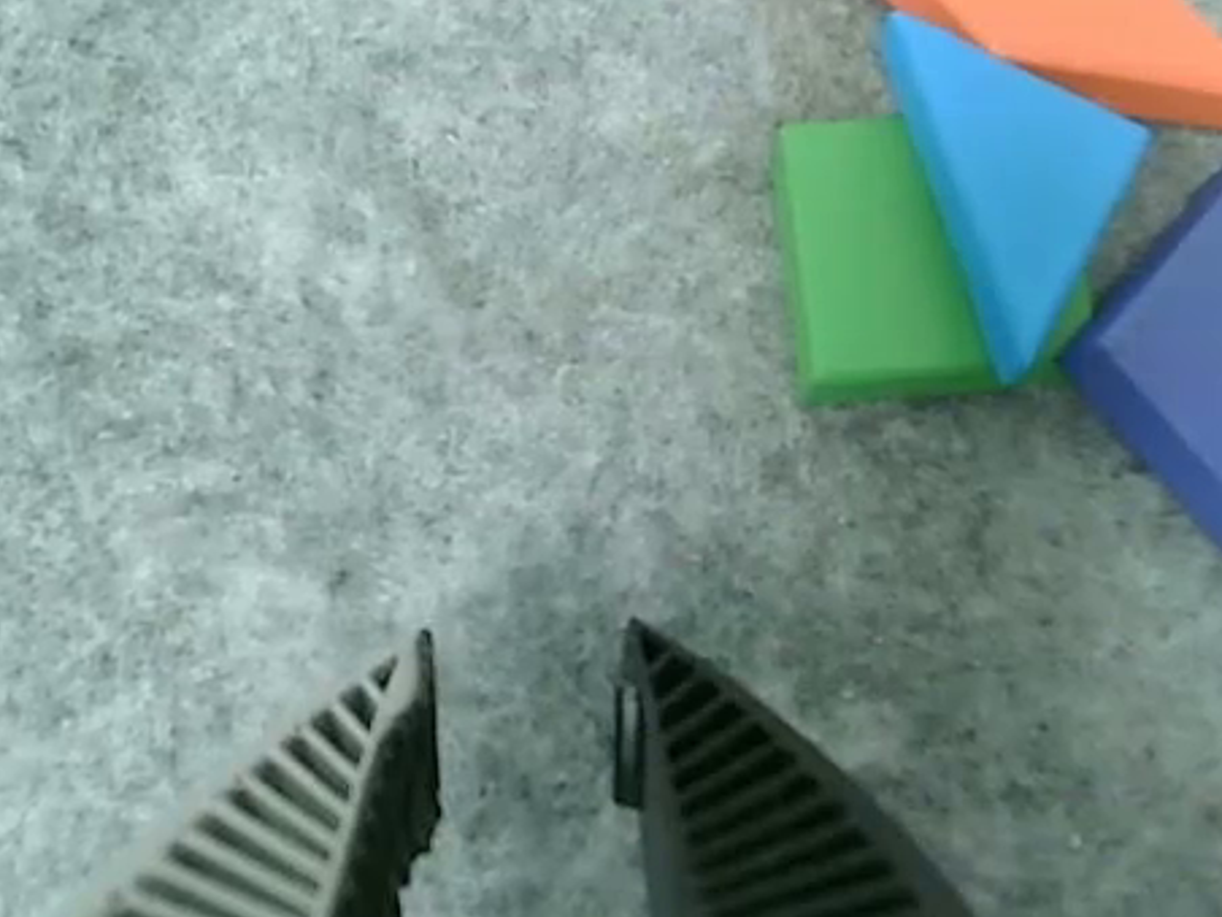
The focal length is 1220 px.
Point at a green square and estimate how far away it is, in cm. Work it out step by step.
Location: (866, 263)
Edges: (866, 120), (901, 397)
Size in the image = √((901 - 866)² + (397 - 120)²) = 279 px
Actual size ≈ 3.4 cm
Depth = focal length × actual size / size in the image = 1220 × 3.4 / 279 = 14.9 cm
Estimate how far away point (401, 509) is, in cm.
15.0
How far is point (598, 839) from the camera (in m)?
0.140
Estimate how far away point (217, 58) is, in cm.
16.6
